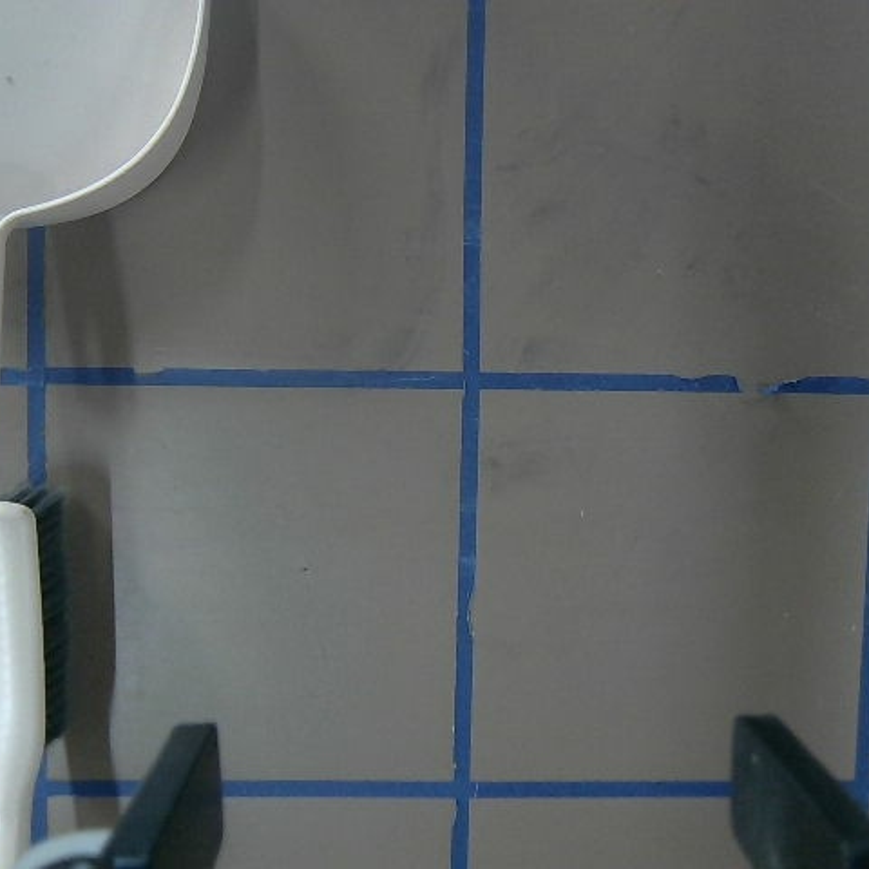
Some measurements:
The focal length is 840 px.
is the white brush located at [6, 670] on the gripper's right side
no
